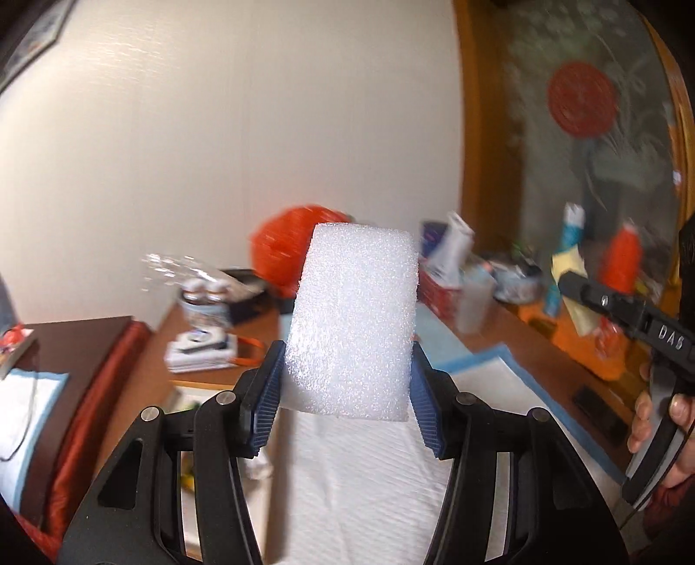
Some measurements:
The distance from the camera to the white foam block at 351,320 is 10.3 centimetres.
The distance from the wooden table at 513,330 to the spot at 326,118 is 81.1 centimetres.
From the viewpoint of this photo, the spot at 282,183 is 75.1 centimetres away.
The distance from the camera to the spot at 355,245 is 11.9 centimetres.
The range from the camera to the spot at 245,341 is 54.1 centimetres.
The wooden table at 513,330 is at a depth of 60.1 centimetres.
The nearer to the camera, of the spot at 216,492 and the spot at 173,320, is the spot at 216,492.
